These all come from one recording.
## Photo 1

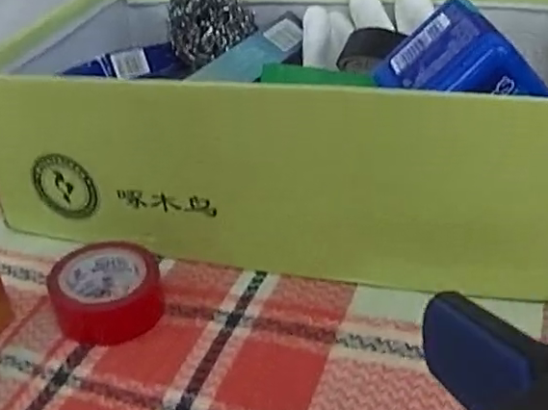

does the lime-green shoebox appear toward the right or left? right
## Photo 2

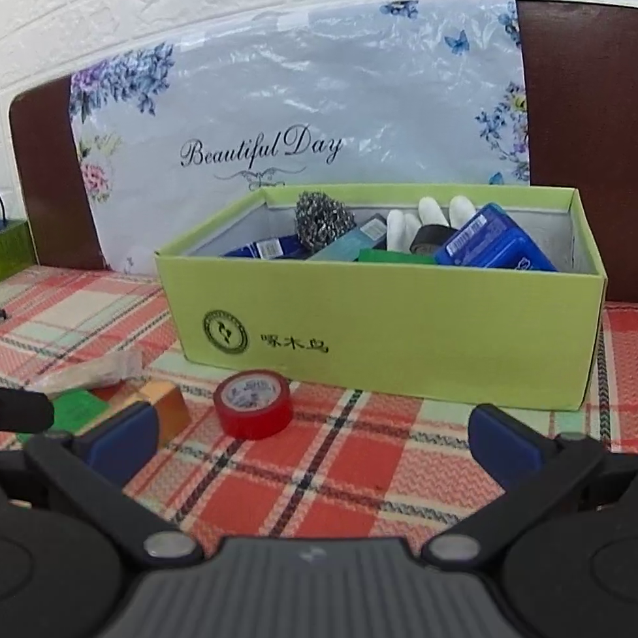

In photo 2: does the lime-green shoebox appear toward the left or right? right
